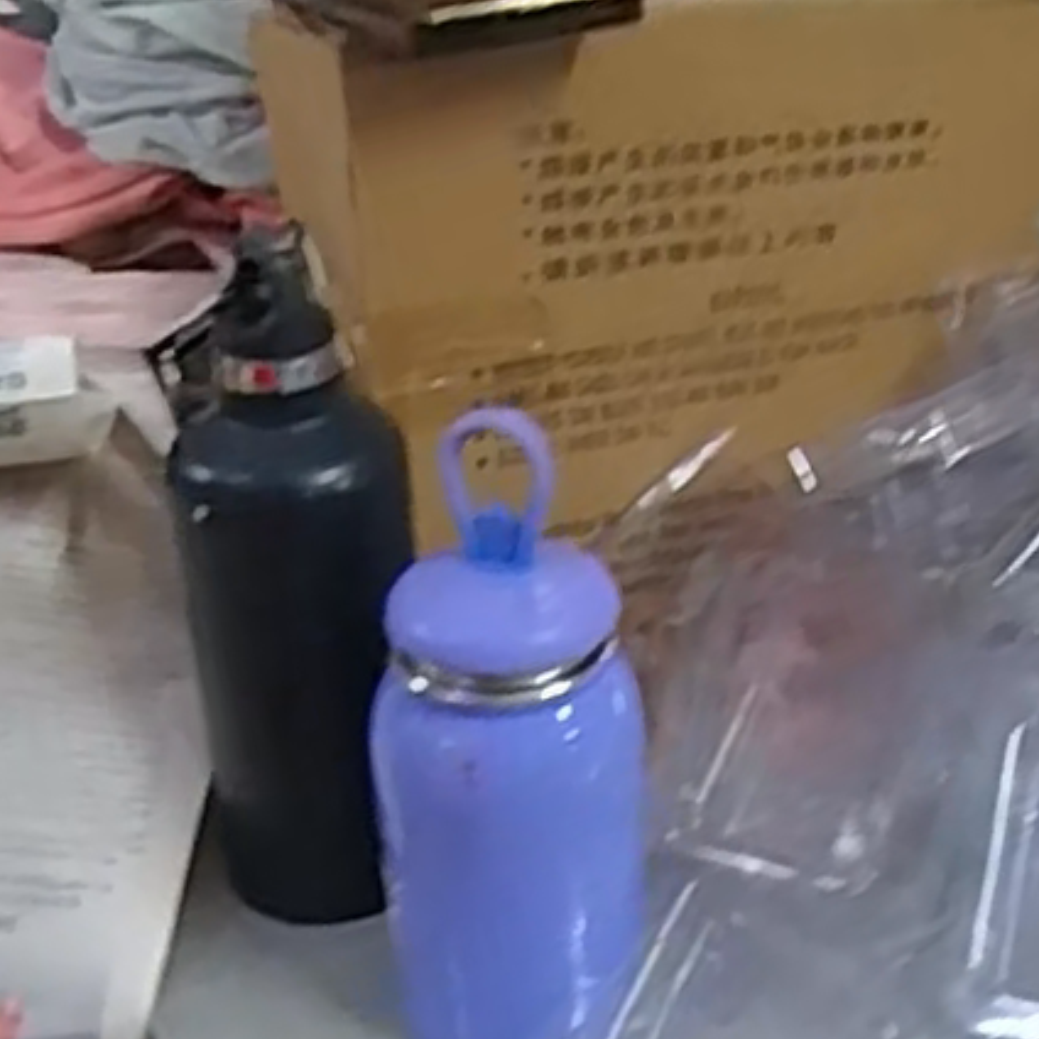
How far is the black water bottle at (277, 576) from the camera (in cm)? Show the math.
Endpoints: (272, 227), (316, 925)
Real size ≈ 22.1 cm
Size in the image = √((316 - 272)² + (925 - 227)²) = 699 px
Focal length ≈ 1520 px
Distance = focal length × real size / size in the image = 1520 × 22.1 / 699 = 48.1 cm
